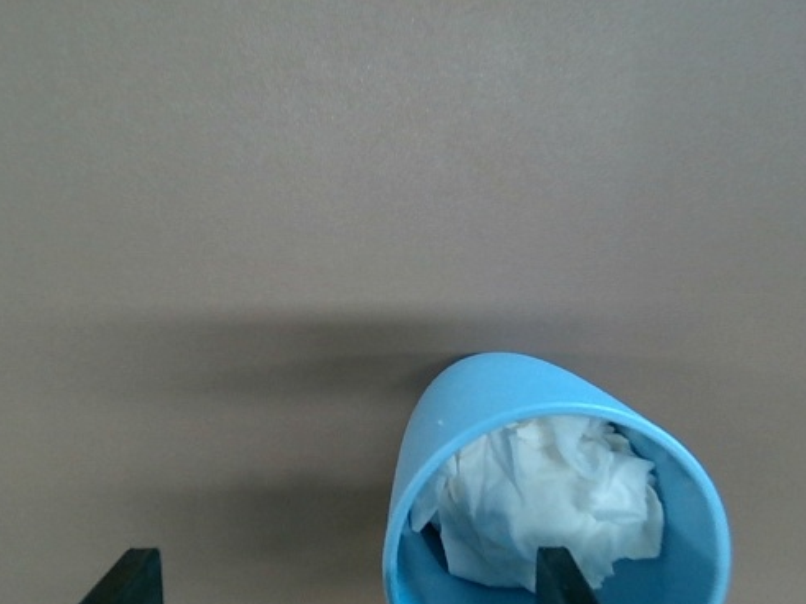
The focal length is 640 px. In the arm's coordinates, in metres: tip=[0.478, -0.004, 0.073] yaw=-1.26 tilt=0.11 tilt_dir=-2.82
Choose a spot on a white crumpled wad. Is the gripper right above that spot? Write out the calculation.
White crumpled wad: at (550, 494)
Where the gripper would land: (363, 440)
Gap right in the picture ≈ 0.055 m
Gap up in the picture ≈ 0.011 m, ignoring height (the point only appears below the landing spot because of the viewpoint)
Picture right, in the arm's axes = (cos(yaw), sin(yaw)) = (cos(-1.26), sin(-1.26)) = (0.306, -0.952)
Picture up, in the arm's axes = (-sin(yaw), cos(yaw)) = (0.952, 0.306)
Move = gap right × picture right + gap up × picture up = 0.055 × (0.306, -0.952) + 0.011 × (0.952, 0.306) = (0.027, -0.049) m
New position = tip + move = (0.478, -0.004) + (0.027, -0.049) = (0.505, -0.053) m
Length of the move = √(0.027² + (-0.049)²) = 0.056 m
Lined up (within 0.02 m)? 0.056 ≥ 0.02, so no
